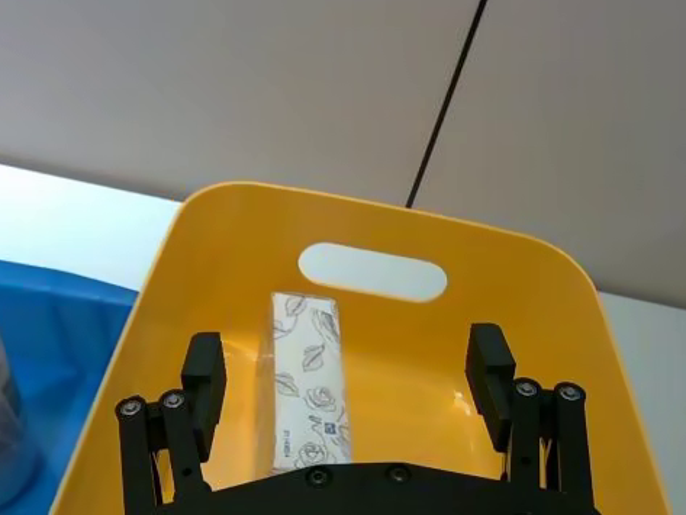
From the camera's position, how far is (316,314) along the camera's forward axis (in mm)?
283

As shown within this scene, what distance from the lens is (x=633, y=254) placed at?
1.443ft

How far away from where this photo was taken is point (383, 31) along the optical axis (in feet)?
1.087

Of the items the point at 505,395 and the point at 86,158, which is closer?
the point at 505,395

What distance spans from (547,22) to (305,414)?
0.813 ft

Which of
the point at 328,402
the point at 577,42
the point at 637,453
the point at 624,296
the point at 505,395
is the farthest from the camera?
the point at 624,296

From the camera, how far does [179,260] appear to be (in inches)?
9.90

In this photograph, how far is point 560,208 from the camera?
0.413 metres

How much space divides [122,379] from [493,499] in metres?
0.142

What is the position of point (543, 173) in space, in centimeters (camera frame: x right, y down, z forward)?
(13.6, -5.7, 39.3)

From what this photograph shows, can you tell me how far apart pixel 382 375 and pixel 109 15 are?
26.7 cm

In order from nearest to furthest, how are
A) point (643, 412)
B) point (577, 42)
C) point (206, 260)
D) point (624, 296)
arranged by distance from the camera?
point (206, 260) < point (577, 42) < point (643, 412) < point (624, 296)

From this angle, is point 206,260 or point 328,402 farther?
point 206,260

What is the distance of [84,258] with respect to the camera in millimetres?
366

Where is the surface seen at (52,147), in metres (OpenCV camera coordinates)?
(-0.210, -0.080, 0.407)

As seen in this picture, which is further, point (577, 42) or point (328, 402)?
point (577, 42)

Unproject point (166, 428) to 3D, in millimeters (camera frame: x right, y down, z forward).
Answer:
(-46, 45, 146)

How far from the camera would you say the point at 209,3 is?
1.069 ft

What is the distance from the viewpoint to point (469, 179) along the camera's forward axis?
0.401m

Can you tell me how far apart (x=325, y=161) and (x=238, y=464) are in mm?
210

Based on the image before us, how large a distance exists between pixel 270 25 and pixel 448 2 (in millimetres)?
101

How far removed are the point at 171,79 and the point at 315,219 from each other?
15.8 cm

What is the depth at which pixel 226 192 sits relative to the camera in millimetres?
261
